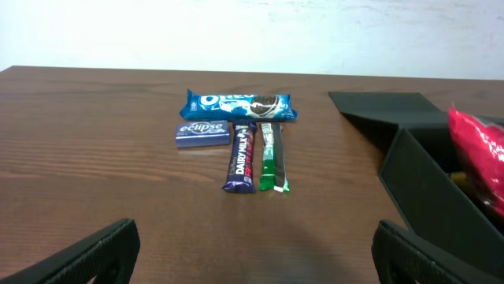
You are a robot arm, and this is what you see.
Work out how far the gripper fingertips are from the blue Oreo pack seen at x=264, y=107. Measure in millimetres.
327 millimetres from the fingertips.
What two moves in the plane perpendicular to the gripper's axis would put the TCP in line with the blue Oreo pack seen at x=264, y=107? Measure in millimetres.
Go 17 millimetres to the right and 58 millimetres down.
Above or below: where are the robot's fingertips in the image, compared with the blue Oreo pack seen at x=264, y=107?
In the image, the robot's fingertips are below the blue Oreo pack seen at x=264, y=107.
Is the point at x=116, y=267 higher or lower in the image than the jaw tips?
The point at x=116, y=267 is lower in the image.
